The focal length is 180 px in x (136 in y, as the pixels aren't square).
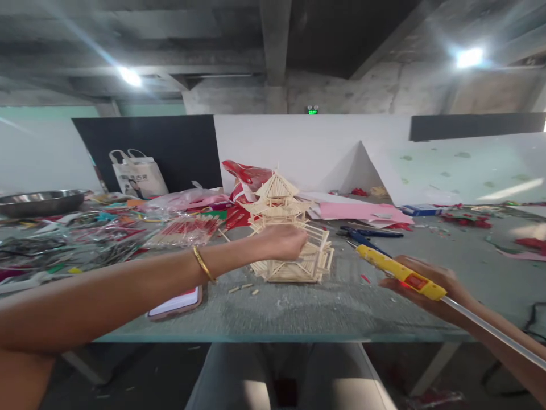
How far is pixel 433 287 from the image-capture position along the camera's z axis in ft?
0.632

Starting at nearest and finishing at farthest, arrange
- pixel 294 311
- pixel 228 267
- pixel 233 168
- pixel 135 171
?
1. pixel 228 267
2. pixel 294 311
3. pixel 233 168
4. pixel 135 171

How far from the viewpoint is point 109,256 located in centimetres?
46.2

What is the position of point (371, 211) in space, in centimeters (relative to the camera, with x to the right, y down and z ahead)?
(37.5, 3.1, 66.9)

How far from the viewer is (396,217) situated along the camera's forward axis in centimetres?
60.1

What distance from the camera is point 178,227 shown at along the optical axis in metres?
0.602

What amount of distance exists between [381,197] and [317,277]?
82.7cm

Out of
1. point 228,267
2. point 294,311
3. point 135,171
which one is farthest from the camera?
point 135,171

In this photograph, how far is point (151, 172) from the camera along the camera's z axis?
1.037 m

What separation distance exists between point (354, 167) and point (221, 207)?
0.819 meters

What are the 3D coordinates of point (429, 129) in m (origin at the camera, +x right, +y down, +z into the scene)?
(0.910, -0.581, 1.004)

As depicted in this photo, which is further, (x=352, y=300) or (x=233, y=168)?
(x=233, y=168)

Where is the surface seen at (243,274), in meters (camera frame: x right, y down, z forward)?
(-0.063, 0.200, 0.393)

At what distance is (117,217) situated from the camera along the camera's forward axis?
0.774m

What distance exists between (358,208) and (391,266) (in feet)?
1.722

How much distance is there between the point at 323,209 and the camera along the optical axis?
0.712 m

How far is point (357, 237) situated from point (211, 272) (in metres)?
0.452

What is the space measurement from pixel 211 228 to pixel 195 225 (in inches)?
2.25

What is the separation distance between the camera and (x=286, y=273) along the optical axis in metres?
0.375

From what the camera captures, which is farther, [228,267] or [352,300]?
[352,300]

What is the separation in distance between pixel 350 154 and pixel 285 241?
40.08 inches

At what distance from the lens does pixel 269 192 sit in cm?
52.1
